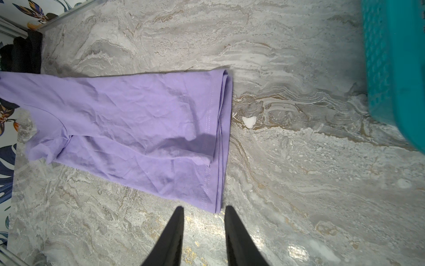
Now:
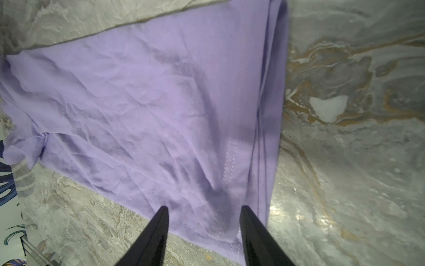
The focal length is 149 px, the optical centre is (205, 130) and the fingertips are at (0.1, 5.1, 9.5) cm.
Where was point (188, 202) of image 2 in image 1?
[179, 176]
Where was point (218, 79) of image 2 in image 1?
[201, 105]
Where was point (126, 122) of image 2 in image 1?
[143, 128]
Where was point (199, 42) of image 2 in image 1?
[192, 87]
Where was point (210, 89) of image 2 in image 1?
[196, 110]
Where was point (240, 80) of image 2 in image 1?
[211, 106]
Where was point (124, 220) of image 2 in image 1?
[127, 202]
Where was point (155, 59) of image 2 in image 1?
[168, 93]
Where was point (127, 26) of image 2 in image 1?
[153, 73]
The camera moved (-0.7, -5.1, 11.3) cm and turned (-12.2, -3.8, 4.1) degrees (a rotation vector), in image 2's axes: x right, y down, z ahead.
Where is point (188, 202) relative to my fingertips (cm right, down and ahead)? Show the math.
Same point in image 1: (179, 176)
Lens distortion: small
With the camera's turn undone = (179, 176) rotated by (12.2, 3.8, -4.1) degrees = (192, 144)
Parallax in y = 144 - 202 = -58 px
Pixels from centre = 144 - 130 = 14 px
Depth = (focal length * move down - pixels from centre * move ahead) / parallax = (149 * (-5.1) - 14 * 11.3) / (-58) = (-759.9 - 158.2) / (-58) = -918.1 / (-58) = 15.8 cm
Right of the camera ≈ -1.9 cm
Down from the camera ≈ 7.2 cm
From the fingertips = (right, down, depth) - fingertips = (-1.9, 7.2, 15.8) - (0.1, 5.1, 9.5) = (-2.0, 2.1, 6.3) cm
Between the fingers? no
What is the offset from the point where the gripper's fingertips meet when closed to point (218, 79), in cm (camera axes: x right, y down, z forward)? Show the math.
Same point in image 1: (201, 105)
Lens distortion: small
With the camera's turn undone = (201, 105) rotated by (12.2, 3.8, -4.1) degrees = (208, 71)
Parallax in x = 208 - 218 = -10 px
Pixels from centre = 208 - 205 = 3 px
Depth = (focal length * move right - pixels from centre * move ahead) / parallax = (149 * (-0.7) - 3 * 11.3) / (-10) = (-104.3 - 33.9) / (-10) = -138.2 / (-10) = 13.8 cm
Right of the camera ≈ 1.2 cm
Down from the camera ≈ -4.4 cm
From the fingertips = (right, down, depth) - fingertips = (1.2, -4.4, 13.8) - (0.1, 5.1, 9.5) = (1.1, -9.5, 4.3) cm
Between the fingers? no
